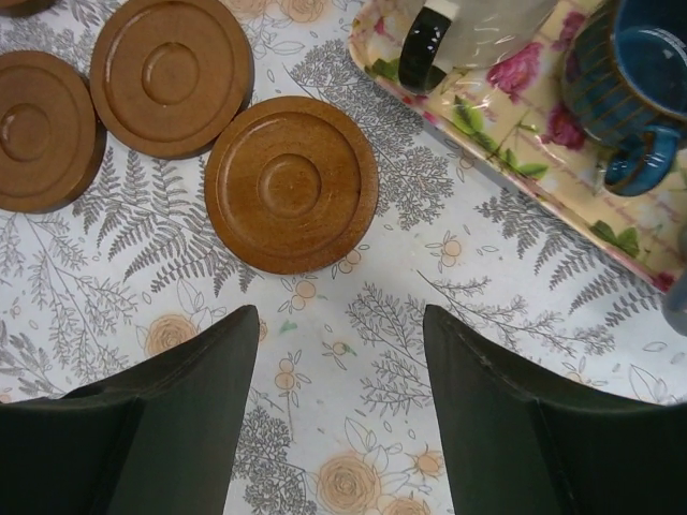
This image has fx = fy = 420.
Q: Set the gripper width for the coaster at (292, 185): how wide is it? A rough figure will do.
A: ~11 centimetres
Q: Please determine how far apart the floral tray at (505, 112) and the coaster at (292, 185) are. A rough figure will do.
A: ~13 centimetres
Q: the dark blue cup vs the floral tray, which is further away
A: the floral tray
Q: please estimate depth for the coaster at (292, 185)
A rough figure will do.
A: ~26 centimetres
